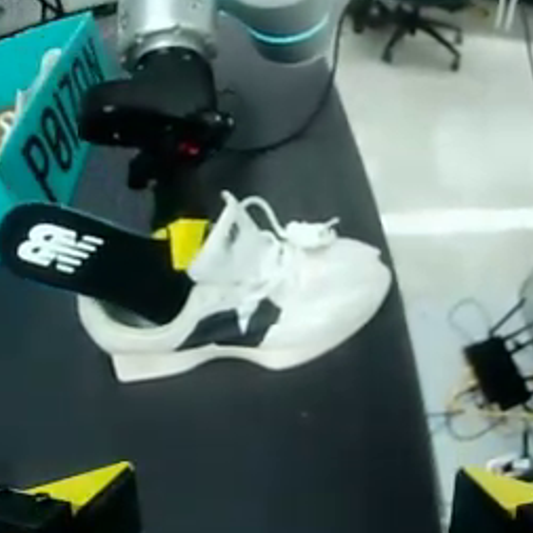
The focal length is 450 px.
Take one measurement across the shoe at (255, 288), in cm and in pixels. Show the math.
Actual size ~ 24.8 cm
Endpoints: (125, 381), (333, 233)
Apparent size = sqrt((333 - 125)**2 + (381 - 233)**2) = 255 px
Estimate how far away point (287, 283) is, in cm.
38.2
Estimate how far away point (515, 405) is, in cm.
100.7
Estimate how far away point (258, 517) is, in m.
0.351
